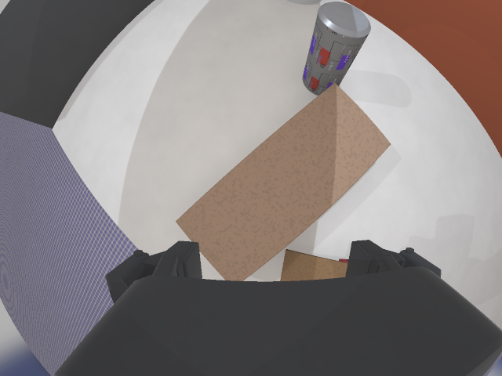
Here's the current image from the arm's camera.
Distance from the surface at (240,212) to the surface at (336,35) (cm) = 19.7 centimetres
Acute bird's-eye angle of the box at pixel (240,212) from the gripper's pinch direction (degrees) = 42 deg
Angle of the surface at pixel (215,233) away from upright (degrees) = 90 deg
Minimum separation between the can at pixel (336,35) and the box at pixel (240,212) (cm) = 0.6 centimetres
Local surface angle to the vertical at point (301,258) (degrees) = 59 deg
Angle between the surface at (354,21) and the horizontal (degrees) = 0 deg
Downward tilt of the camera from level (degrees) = 84 deg
